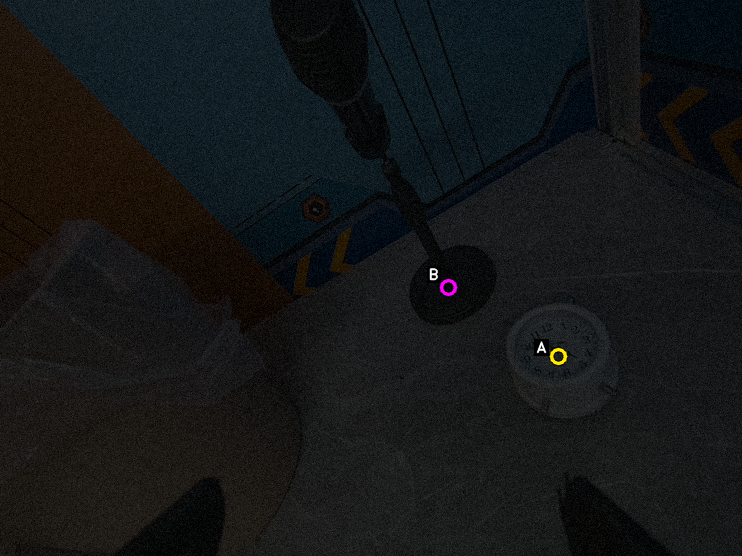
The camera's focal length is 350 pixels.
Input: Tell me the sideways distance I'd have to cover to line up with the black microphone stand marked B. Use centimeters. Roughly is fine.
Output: right 8 centimeters
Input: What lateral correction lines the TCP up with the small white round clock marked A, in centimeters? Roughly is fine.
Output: right 14 centimeters
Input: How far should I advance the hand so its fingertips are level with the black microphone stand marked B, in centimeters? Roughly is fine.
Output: 33 centimeters
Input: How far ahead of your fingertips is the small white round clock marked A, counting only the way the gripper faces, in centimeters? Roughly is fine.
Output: 18 centimeters
